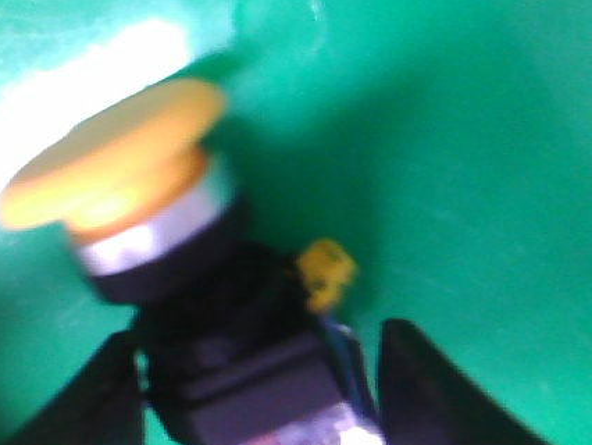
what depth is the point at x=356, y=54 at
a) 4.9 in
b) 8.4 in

a)

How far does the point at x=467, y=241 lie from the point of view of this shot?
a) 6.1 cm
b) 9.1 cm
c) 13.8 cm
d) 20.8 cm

c)

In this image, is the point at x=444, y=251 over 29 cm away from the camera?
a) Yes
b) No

b)

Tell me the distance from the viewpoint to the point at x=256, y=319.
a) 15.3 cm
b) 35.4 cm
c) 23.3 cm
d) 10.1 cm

d)

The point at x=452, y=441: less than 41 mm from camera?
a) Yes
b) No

b)

